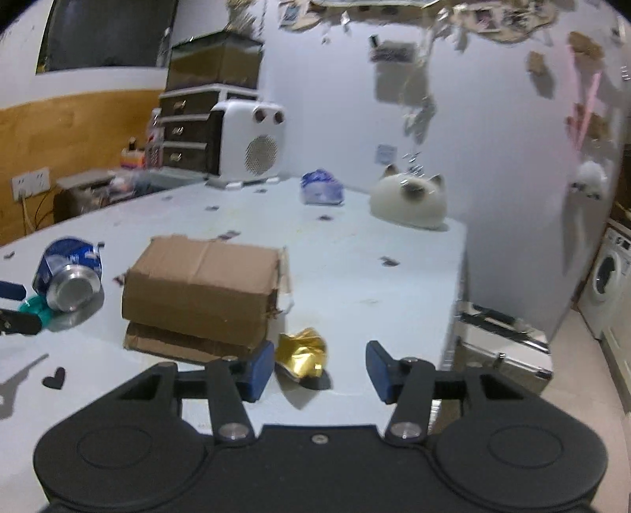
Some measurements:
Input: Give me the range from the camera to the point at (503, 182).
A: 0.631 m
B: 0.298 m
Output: A
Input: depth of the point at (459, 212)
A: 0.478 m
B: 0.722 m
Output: B
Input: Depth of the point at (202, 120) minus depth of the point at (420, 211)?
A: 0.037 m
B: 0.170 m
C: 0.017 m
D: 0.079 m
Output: B
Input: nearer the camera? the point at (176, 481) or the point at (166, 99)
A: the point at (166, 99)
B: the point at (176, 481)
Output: B
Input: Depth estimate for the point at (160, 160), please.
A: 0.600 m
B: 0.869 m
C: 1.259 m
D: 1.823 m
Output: B
